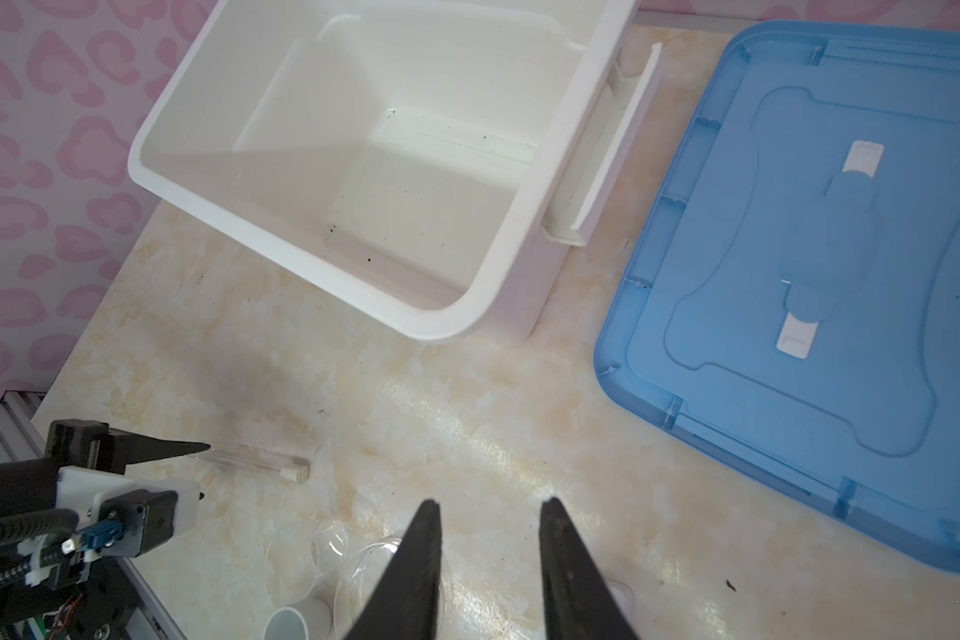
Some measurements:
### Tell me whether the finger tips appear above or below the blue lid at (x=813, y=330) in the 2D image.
below

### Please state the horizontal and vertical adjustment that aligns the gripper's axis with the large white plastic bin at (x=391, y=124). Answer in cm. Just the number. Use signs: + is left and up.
+10.6, +7.0

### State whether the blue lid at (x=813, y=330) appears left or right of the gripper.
right

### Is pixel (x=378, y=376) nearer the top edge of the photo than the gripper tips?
yes

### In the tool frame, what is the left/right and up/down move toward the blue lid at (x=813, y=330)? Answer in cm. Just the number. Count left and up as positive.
-23.2, -4.3

